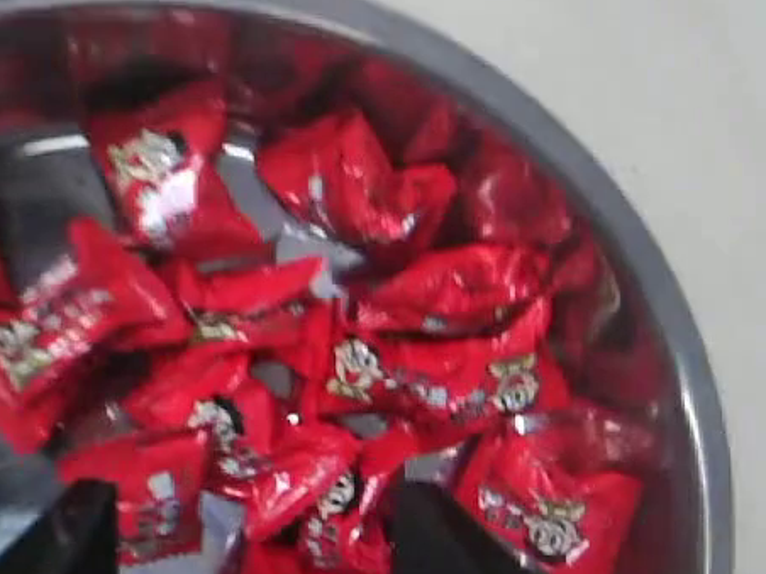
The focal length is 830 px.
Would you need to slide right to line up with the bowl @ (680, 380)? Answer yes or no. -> Yes
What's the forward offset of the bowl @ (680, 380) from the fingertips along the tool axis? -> 0.053 m
